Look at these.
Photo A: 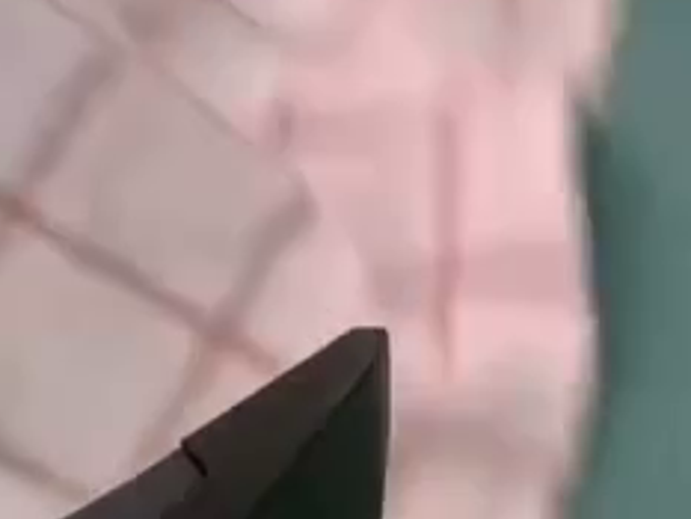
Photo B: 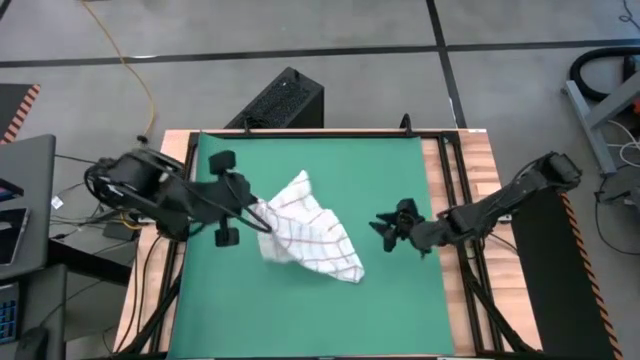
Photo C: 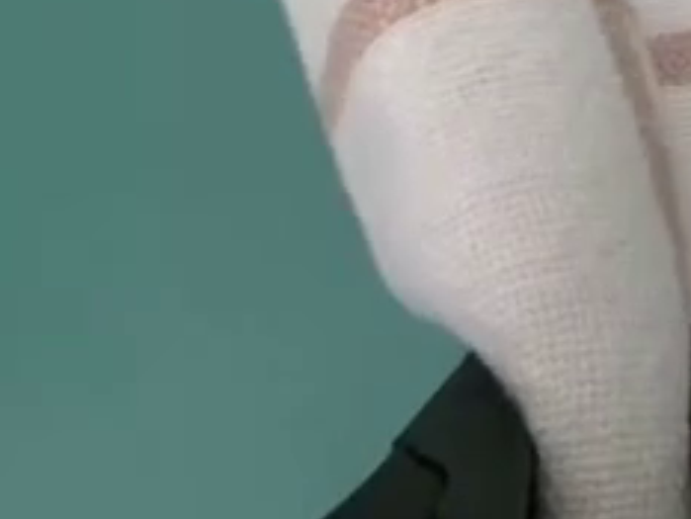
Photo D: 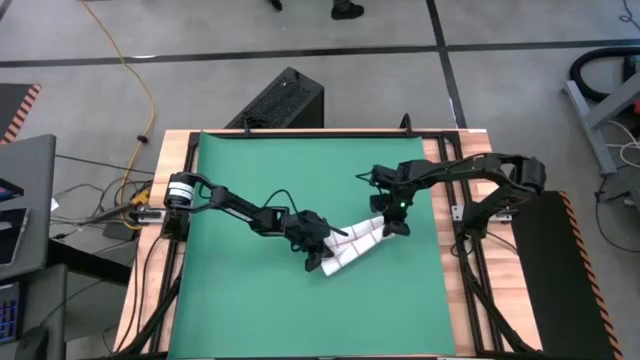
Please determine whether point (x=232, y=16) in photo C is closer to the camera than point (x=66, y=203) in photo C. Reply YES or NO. YES
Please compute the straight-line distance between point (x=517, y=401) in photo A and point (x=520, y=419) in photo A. Just about 0.2 inches.
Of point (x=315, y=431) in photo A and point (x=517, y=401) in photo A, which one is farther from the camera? Point (x=517, y=401) in photo A is more distant.
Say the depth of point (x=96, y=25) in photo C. Point (x=96, y=25) in photo C sits about 10.4 inches away.
